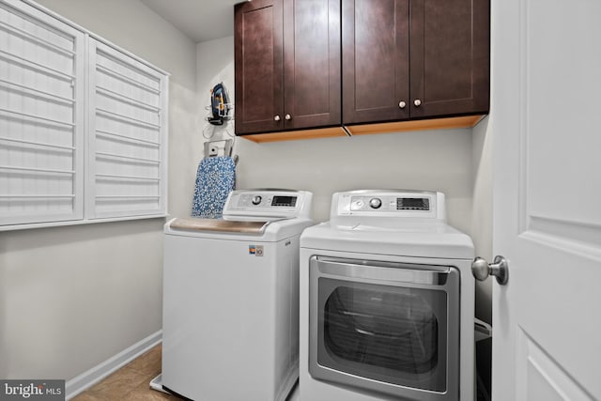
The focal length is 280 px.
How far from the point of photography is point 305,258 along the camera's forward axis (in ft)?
4.35

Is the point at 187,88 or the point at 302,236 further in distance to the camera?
the point at 187,88

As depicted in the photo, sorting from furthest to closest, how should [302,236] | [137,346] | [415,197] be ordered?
[137,346]
[415,197]
[302,236]

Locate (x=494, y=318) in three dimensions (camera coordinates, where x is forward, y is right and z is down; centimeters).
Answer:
(66, 46, 28)

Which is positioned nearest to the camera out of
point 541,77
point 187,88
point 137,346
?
point 541,77

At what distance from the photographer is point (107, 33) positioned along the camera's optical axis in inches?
69.7

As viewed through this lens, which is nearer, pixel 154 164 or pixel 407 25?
pixel 407 25

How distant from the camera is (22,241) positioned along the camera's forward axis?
4.57 ft

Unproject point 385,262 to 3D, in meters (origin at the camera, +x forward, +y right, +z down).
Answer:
(1.18, 0.36, 0.26)

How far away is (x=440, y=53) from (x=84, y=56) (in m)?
1.99

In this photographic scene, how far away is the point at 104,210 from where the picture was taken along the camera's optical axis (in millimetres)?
1776

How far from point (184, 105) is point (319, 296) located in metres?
2.01

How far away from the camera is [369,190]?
5.87ft

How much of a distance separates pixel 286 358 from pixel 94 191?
1489mm

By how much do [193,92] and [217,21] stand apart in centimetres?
62

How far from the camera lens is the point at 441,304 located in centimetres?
111

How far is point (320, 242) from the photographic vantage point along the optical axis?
4.28ft

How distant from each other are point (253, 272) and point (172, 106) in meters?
1.68

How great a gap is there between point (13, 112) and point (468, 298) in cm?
218

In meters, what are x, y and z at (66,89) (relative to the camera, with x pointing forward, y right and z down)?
(1.57, -1.31, -0.62)

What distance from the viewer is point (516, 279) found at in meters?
0.55

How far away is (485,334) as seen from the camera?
4.64 ft

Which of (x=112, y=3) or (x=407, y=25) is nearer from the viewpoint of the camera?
(x=407, y=25)
